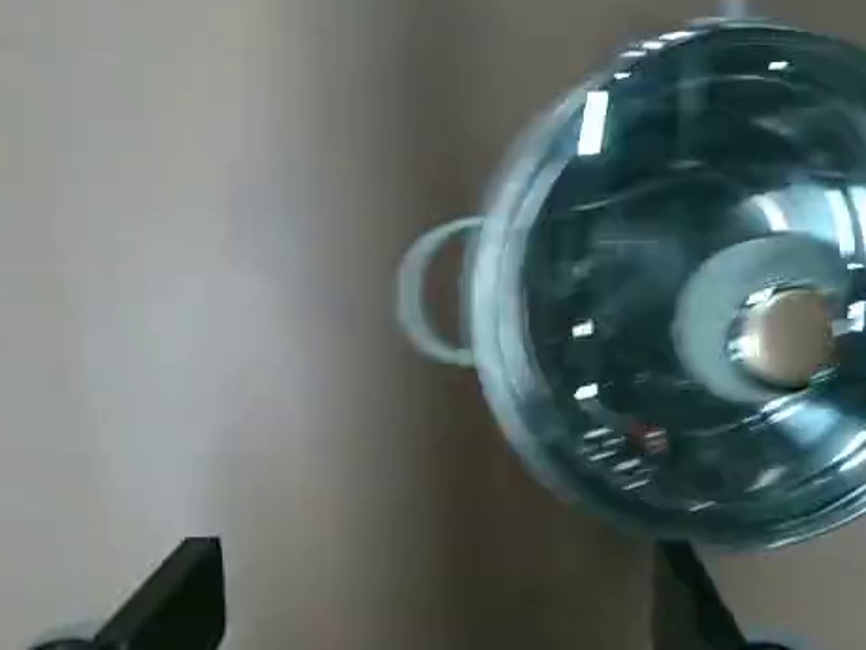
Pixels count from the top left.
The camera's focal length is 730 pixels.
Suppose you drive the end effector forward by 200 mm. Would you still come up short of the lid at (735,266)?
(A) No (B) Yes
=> A
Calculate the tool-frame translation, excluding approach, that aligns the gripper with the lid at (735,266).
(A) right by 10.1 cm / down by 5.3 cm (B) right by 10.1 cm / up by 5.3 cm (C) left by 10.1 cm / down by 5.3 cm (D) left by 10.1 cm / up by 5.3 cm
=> B
